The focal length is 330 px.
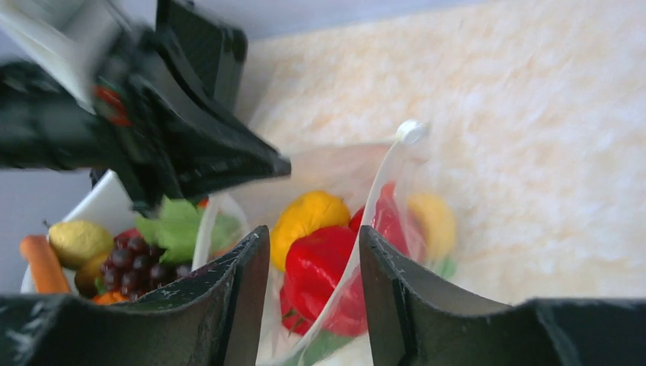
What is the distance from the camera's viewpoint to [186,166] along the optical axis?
21.4 centimetres

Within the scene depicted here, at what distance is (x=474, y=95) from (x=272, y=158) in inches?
15.13

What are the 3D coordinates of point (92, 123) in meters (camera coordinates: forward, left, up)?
(0.159, 0.113, 0.030)

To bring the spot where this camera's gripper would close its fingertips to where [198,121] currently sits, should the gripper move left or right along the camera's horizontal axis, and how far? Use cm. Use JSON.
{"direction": "left", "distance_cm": 6.7}

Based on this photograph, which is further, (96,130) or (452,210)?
(452,210)

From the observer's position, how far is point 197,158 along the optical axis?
21.2 centimetres

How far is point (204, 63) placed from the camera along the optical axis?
1.940 ft

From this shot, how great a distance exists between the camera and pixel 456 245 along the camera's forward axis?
0.40 m

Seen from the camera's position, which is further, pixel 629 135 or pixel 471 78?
pixel 471 78

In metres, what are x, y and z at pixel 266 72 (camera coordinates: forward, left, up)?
(0.711, 0.123, 0.243)

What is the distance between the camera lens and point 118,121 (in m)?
0.16

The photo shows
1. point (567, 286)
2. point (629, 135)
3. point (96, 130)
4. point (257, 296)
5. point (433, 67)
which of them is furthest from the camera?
point (433, 67)

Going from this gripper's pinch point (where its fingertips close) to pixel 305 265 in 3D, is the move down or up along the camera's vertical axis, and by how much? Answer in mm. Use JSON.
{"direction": "down", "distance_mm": 41}

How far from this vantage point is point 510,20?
52.7 centimetres

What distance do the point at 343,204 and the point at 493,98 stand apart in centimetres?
31.2

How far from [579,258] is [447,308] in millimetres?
381

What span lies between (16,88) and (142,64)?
0.07m

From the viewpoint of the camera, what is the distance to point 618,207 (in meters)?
0.36

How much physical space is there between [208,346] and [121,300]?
15.24 inches

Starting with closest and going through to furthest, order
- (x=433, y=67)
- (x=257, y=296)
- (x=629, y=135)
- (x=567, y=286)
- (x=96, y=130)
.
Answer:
(x=257, y=296)
(x=96, y=130)
(x=567, y=286)
(x=629, y=135)
(x=433, y=67)

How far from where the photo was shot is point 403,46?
591 millimetres

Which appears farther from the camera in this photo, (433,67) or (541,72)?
(433,67)

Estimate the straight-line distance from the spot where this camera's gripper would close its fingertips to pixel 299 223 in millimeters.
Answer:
143

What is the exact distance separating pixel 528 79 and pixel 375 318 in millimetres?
494

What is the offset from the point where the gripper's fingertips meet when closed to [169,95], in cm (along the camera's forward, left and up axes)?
(2.0, 7.5, 6.7)

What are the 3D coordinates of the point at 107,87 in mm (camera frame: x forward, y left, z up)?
(148, 98, 44)

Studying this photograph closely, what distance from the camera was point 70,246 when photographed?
0.44 m
